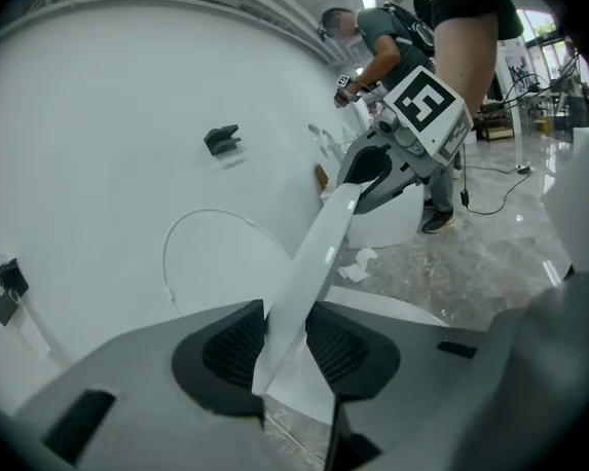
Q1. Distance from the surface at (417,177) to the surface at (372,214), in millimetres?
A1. about 918 millimetres

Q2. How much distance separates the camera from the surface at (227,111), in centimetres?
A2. about 72.0 centimetres

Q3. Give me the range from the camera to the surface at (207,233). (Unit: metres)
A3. about 0.382 metres

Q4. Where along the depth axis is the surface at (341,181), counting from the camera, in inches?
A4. about 8.9 inches

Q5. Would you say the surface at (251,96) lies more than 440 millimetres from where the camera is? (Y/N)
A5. Y

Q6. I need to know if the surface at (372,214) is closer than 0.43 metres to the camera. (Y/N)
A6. N

